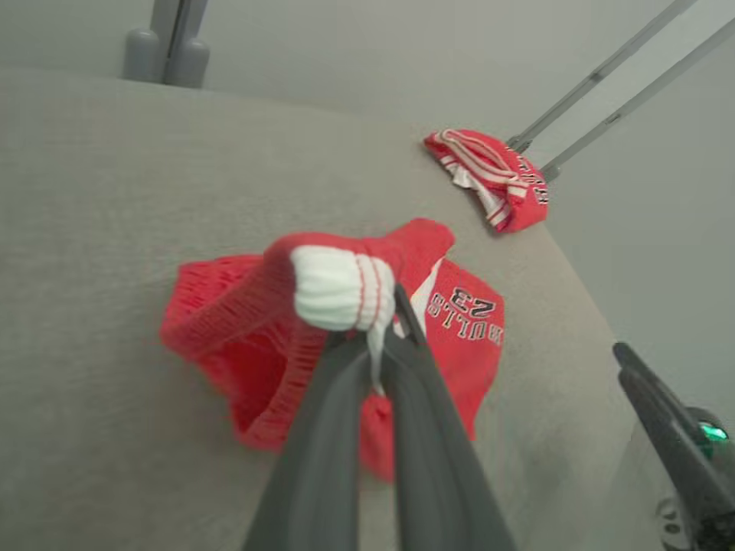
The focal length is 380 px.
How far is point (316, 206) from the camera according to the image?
1.051 ft

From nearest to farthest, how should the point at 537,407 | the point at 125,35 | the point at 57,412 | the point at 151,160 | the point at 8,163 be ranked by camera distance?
the point at 57,412, the point at 8,163, the point at 151,160, the point at 537,407, the point at 125,35

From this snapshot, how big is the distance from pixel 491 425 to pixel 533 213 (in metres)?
0.307

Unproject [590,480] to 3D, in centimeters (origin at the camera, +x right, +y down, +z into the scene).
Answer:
(21.3, 19.6, 34.8)

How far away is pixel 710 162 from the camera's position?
77.8 centimetres

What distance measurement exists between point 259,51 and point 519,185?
0.469 m

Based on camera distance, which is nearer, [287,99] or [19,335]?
[19,335]

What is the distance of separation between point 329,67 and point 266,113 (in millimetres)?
388

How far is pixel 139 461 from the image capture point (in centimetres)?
17.8

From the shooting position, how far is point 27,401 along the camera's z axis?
0.167 meters

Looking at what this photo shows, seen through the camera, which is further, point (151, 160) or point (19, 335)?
point (151, 160)

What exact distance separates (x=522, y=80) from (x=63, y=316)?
1.070 meters

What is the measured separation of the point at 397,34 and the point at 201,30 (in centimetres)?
34.2

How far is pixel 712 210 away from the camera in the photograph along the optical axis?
781 mm

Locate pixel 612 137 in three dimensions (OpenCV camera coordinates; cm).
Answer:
(64.6, -36.6, 93.9)

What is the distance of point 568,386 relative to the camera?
39.5cm

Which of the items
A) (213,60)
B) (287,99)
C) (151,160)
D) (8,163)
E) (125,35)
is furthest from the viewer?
(287,99)

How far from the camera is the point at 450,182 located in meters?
0.472

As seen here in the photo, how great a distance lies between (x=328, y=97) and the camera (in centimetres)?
74.5

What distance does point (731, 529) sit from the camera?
0.186m

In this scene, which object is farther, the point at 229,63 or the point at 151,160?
the point at 229,63

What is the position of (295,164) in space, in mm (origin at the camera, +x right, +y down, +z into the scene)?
(-64, -101, 339)

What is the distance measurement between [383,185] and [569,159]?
88.1 centimetres
